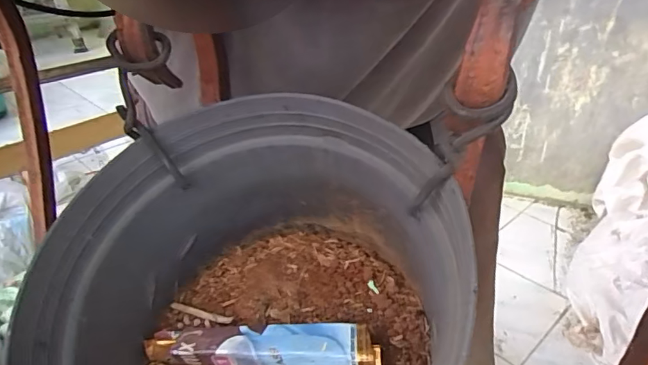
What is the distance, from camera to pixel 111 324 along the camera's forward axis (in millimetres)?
191

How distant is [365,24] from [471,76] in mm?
92

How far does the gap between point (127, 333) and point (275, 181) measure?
3.49 inches

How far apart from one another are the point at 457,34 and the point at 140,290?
222 mm

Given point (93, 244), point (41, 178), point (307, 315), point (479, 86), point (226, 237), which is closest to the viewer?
point (479, 86)

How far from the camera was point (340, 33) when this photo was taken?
0.733ft

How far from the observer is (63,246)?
0.179 meters

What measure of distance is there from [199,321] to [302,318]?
0.154ft

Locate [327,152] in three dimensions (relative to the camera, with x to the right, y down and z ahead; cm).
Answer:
(0.2, -1.2, 20.0)

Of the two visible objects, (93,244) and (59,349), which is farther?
(93,244)

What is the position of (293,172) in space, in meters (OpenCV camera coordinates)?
(-0.014, -0.004, 0.213)

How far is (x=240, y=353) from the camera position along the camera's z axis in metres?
0.188

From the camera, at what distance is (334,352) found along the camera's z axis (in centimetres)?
18.3

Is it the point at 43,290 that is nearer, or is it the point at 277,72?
the point at 43,290

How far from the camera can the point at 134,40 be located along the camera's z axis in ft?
0.608

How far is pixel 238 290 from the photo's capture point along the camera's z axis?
8.99 inches

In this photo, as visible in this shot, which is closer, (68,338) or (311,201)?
(68,338)

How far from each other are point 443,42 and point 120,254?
210 millimetres

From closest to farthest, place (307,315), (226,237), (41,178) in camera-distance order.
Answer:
(307,315)
(226,237)
(41,178)

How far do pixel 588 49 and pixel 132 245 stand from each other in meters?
1.561

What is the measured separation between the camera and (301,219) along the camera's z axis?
0.240 m

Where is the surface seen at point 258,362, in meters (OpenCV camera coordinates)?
(-0.026, 0.072, 0.188)

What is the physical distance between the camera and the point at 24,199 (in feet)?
6.002
